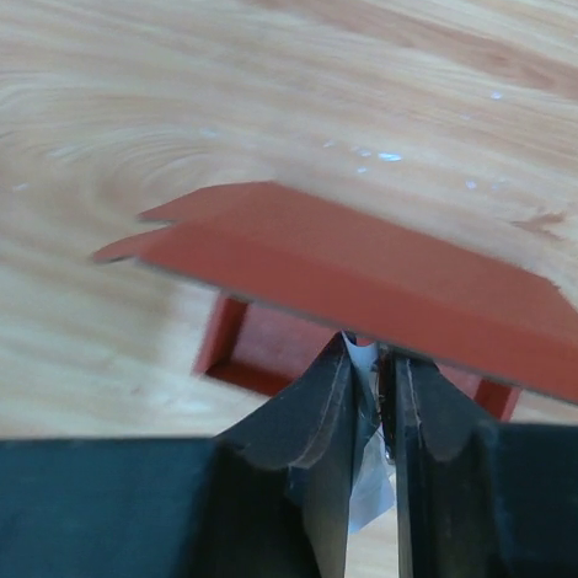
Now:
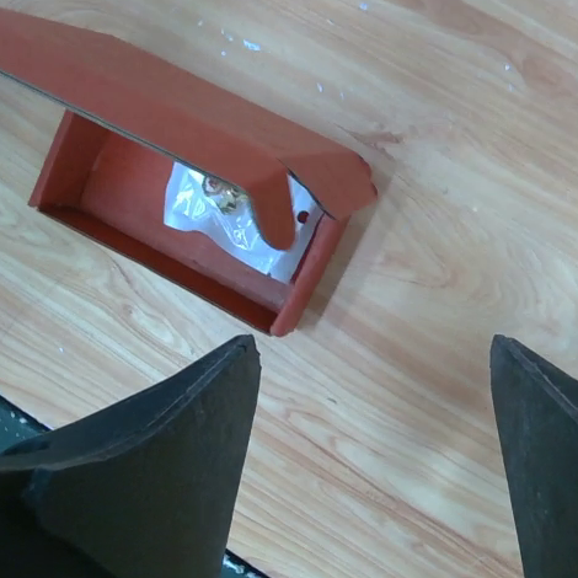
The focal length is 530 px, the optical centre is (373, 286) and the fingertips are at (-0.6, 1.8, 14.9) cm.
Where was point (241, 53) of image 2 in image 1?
[380, 166]
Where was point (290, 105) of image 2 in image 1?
[443, 209]
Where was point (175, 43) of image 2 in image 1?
[305, 170]
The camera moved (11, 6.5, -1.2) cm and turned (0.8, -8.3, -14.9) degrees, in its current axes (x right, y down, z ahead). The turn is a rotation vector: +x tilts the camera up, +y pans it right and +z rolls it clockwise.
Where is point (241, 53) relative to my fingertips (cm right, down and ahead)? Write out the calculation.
Same point in image 1: (380, 166)
Lens distortion: small
Without the rotation = (380, 166) rotated by (-0.8, 8.3, 14.9) degrees = (487, 188)
Parallax in x = 487 - 241 = 246 px
Pixels from centre = 487 - 373 = 114 px
Depth = (focal length × move right - pixels from centre × move ahead) / parallax = (530 × 11 - 114 × (-1.2)) / 246 = (5830 - (-136.8)) / 246 = 5966.8 / 246 = 24.3 cm
Right of the camera = (x - centre x) × depth / focal length = (241 - 373) × 24.3 / 530 = -6.1 cm
Down from the camera = (y - centre y) × depth / focal length = (53 - 286) × 24.3 / 530 = -10.7 cm
Offset = (right, down, depth) - fingertips = (-6.1, -10.7, 24.3) - (-0.6, 1.8, 14.9) = (-5.5, -12.5, 9.4) cm
Between the fingers? no
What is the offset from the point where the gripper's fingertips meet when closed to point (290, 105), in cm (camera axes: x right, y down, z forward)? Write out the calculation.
Same point in image 1: (443, 209)
Lens distortion: small
Without the rotation = (443, 209) rotated by (-0.8, 8.3, 14.9) degrees = (539, 245)
Parallax in x = 539 - 290 = 249 px
Pixels from centre = 539 - 373 = 166 px
Depth = (focal length × move right - pixels from centre × move ahead) / parallax = (530 × 11 - 166 × (-1.2)) / 249 = (5830 - (-199.2)) / 249 = 6029.2 / 249 = 24.2 cm
Right of the camera = (x - centre x) × depth / focal length = (290 - 373) × 24.2 / 530 = -3.8 cm
Down from the camera = (y - centre y) × depth / focal length = (105 - 286) × 24.2 / 530 = -8.3 cm
Offset = (right, down, depth) - fingertips = (-3.8, -8.3, 24.2) - (-0.6, 1.8, 14.9) = (-3.2, -10.1, 9.3) cm
Between the fingers? no
